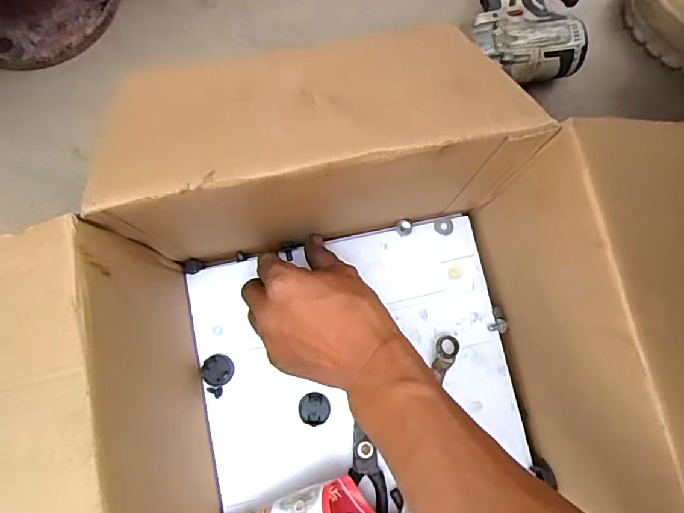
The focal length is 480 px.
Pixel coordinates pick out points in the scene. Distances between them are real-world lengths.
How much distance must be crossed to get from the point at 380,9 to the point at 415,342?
365mm

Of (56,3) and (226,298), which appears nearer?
(226,298)

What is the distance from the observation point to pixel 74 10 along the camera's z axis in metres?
0.500

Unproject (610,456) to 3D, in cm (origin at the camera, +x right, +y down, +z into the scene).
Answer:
(16.7, 12.4, 29.9)

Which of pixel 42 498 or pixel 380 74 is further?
pixel 380 74

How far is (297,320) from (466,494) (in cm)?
15.1

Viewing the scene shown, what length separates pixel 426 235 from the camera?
43.9cm

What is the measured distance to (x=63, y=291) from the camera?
0.827 ft

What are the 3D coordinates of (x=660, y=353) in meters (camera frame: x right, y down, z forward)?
(0.162, 0.049, 0.244)

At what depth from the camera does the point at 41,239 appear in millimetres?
259

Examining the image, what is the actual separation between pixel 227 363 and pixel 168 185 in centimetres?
19.9

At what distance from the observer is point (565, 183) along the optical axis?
0.286 m

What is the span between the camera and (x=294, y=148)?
27.1cm

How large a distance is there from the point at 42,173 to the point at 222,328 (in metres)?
0.255

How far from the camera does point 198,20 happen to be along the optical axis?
52.0 centimetres

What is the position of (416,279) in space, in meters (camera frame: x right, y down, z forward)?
(0.067, 0.021, 0.432)

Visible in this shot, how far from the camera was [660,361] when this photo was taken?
0.799ft

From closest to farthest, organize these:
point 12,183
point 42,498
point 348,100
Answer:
point 42,498 < point 348,100 < point 12,183

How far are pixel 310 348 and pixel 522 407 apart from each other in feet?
0.682

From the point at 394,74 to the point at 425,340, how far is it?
224mm

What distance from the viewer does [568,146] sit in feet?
0.908

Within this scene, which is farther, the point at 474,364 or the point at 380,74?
the point at 474,364

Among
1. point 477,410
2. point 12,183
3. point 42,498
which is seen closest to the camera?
point 42,498
